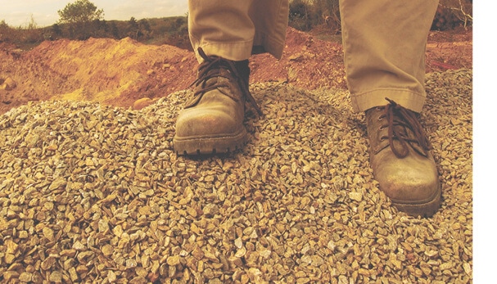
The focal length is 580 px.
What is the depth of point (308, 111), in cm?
108.8
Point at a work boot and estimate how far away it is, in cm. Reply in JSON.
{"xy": [403, 160], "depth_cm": 93.2}
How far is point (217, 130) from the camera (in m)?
0.899
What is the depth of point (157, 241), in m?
0.799
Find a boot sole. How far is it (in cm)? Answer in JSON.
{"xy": [209, 144], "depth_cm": 90.1}
